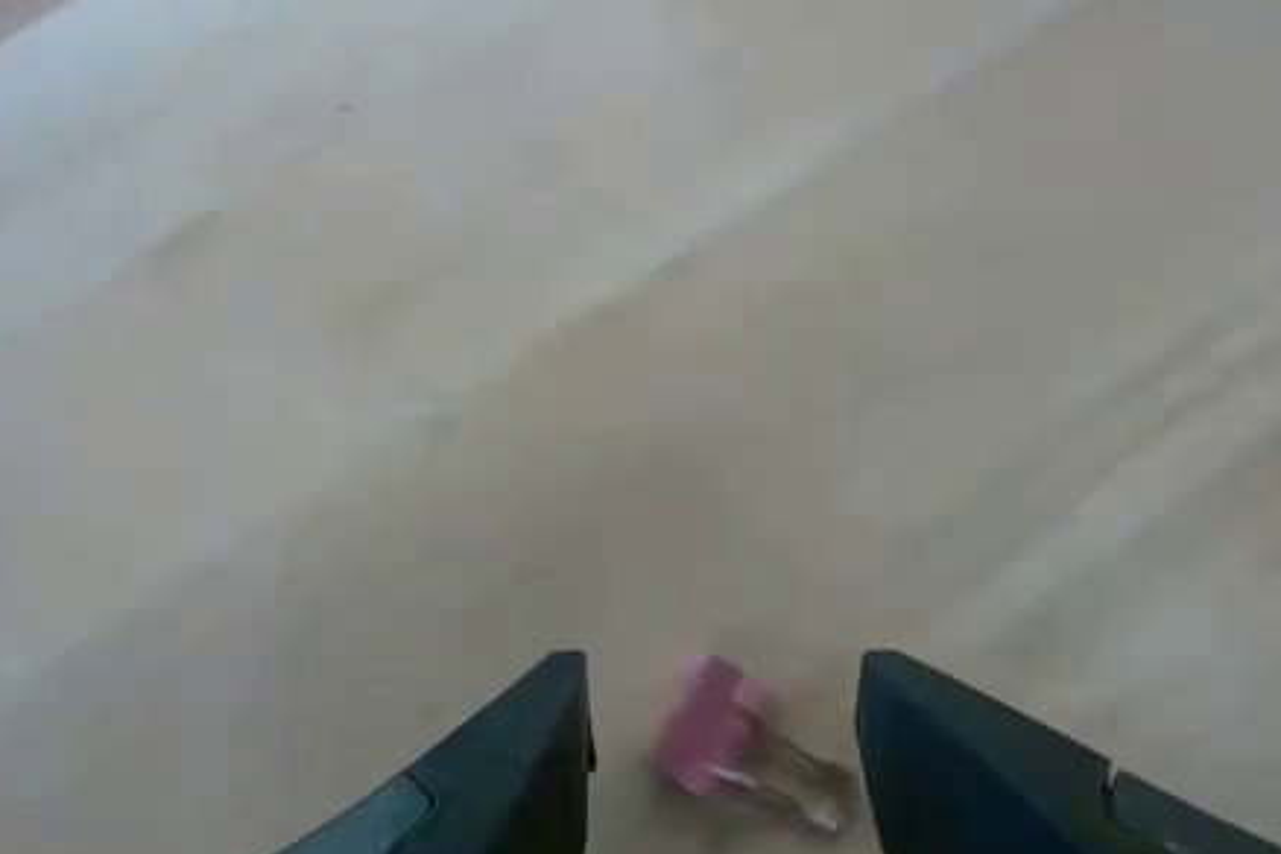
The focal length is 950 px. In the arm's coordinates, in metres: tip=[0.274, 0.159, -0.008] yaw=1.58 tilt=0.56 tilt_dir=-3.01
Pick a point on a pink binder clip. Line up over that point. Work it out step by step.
Pink binder clip: at (715, 732)
Going straight down, the gripper lands at: (742, 702)
Error right in the picture ≈ -0.003 m
Error up in the picture ≈ -0.004 m
Picture right, in the arm's axes = (cos(yaw), sin(yaw)) = (cos(1.58), sin(1.58)) = (-0.009, 1.000)
Picture up, in the arm's axes = (-sin(yaw), cos(yaw)) = (-1.000, -0.009)
Move = error right · picture right + error up · picture up = -0.003 · (-0.009, 1.000) + (-0.004) · (-1.000, -0.009) = (0.004, -0.003) m
Goal = tip + move = (0.274, 0.159) + (0.004, -0.003) = (0.278, 0.156) m
Length of the move = √(0.004² + (-0.003)²) = 0.005 m
Already lined up (within 0.02 m)? 0.005 < 0.02, so yes
